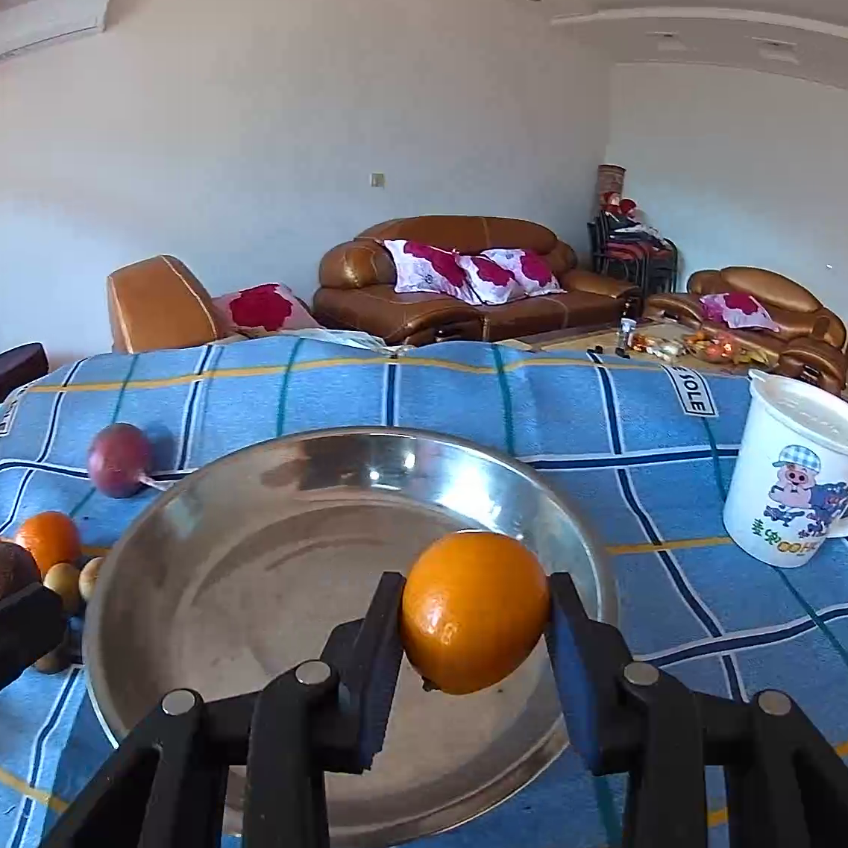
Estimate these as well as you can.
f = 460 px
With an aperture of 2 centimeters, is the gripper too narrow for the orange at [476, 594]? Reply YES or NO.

YES.

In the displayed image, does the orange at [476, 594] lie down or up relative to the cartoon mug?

Down.

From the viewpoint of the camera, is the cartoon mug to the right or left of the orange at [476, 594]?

Right.

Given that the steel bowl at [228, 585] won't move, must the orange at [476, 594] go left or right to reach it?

Left.

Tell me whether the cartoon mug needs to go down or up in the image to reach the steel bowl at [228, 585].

Down.

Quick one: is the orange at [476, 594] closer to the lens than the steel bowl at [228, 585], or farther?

Closer.

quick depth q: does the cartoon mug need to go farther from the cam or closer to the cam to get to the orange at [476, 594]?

Closer.

